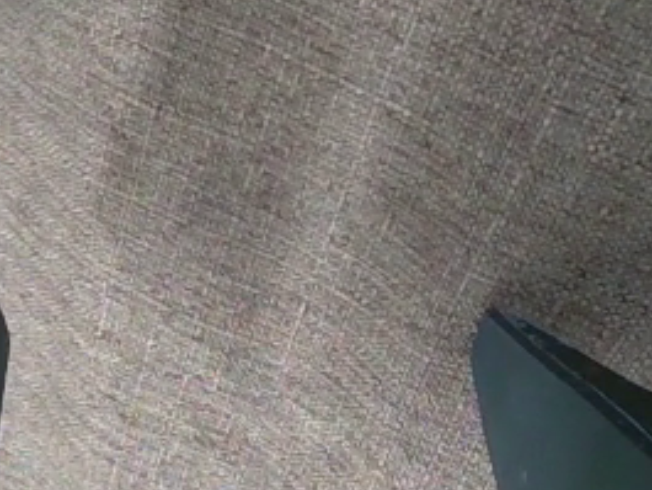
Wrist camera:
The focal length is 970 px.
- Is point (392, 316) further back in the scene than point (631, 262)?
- yes
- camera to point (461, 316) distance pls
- 157 mm
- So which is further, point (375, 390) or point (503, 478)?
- point (375, 390)
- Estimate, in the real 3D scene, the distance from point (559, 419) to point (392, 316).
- 54 mm
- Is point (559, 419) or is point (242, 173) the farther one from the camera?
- point (242, 173)
